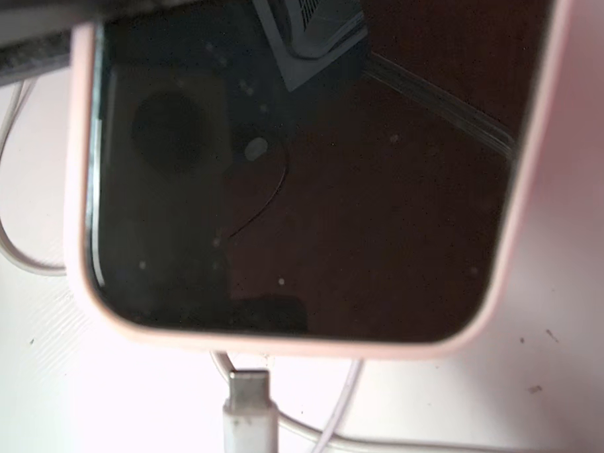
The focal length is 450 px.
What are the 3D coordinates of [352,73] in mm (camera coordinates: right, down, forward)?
(7, -22, 71)

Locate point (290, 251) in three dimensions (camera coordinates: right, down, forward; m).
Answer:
(-0.002, 0.004, 0.072)

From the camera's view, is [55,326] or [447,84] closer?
[447,84]

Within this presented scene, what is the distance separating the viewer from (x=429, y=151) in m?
0.076

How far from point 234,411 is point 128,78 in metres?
0.064

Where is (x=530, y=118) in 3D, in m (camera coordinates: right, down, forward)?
(0.037, -0.017, 0.079)

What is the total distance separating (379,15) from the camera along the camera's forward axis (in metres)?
0.071

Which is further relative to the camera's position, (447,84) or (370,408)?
(370,408)

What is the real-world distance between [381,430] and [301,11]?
20.2 centimetres

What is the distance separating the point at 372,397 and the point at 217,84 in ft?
0.641

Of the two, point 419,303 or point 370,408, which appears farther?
point 370,408

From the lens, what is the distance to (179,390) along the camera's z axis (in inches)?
9.40

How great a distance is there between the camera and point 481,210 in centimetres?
8.0

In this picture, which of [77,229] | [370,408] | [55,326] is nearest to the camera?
[77,229]

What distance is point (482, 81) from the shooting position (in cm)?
7.7

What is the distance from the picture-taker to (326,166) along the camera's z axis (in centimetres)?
7.2

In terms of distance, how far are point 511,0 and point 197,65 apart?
51mm

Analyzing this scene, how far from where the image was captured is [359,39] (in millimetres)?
71

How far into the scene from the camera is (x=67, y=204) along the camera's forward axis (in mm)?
62

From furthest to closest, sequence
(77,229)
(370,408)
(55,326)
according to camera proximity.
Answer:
(55,326), (370,408), (77,229)

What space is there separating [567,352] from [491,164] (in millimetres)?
181

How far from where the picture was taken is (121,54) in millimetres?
60

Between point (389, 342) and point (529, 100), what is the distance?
0.144 feet
